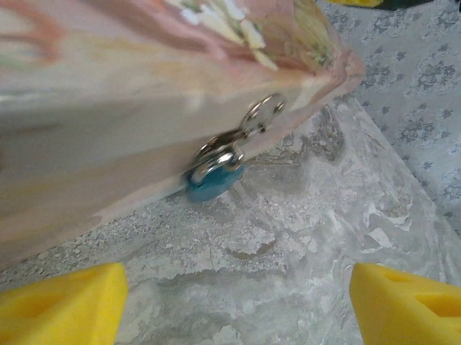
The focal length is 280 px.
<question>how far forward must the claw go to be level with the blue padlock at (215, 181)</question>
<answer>3.6 centimetres</answer>
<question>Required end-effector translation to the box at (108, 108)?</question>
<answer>2.1 centimetres left, 6.2 centimetres up and 2.4 centimetres back</answer>
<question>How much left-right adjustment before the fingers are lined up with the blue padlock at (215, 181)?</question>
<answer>1.0 centimetres left</answer>
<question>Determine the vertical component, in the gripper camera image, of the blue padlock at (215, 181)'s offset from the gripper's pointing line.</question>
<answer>1.8 centimetres up</answer>
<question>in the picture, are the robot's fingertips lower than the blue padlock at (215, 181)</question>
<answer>yes</answer>
